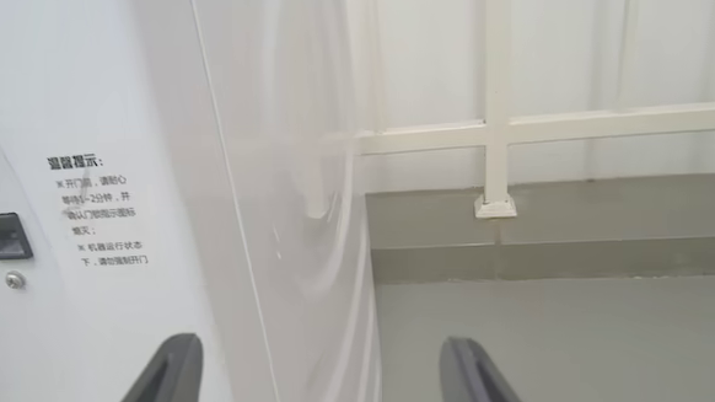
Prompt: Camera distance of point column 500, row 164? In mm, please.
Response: 1190 mm or so.

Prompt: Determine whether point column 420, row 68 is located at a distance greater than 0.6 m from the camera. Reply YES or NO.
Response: YES

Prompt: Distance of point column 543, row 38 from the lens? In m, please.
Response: About 1.128 m.

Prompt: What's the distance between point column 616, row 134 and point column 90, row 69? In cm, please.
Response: It's about 107.8 cm.

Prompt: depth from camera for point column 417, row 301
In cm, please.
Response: 109.0 cm, roughly.

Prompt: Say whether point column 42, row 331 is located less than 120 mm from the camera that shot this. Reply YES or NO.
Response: NO

